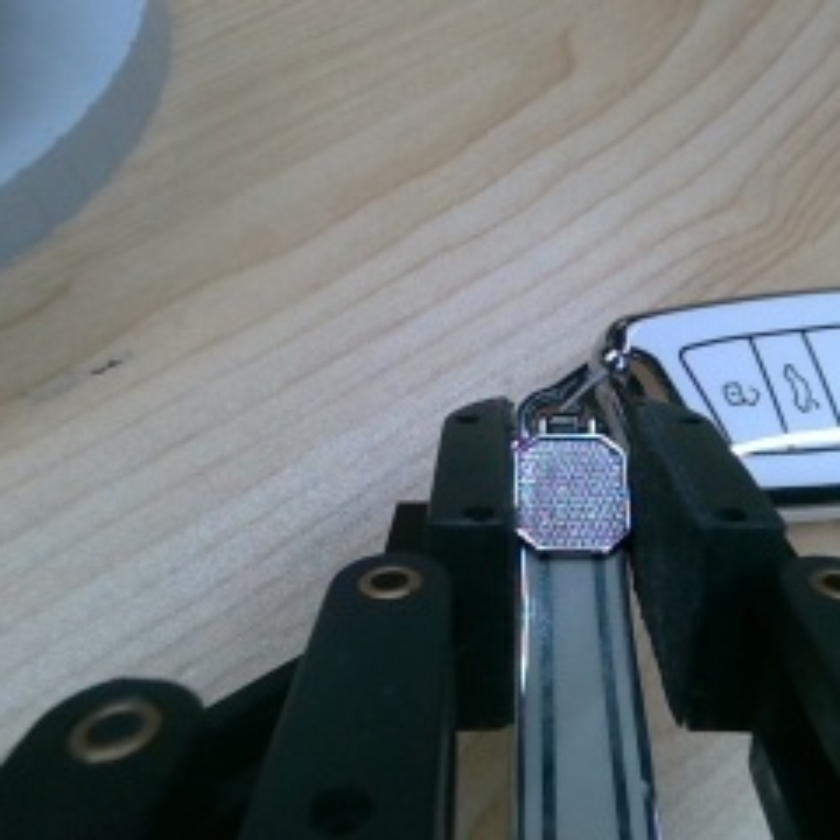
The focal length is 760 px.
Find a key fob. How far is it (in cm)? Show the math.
Position in the image: (824, 376)
Edges: (783, 294), (806, 517)
Size in pixels = √((806 - 783)² + (517 - 294)²) = 224 px
Real size ≈ 3.9 cm
Depth = focal length · real size / size in pixels = 760 · 3.9 / 224 = 13.2 cm
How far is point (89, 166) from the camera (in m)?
0.15
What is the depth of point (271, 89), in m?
0.18
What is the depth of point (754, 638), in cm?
7.6
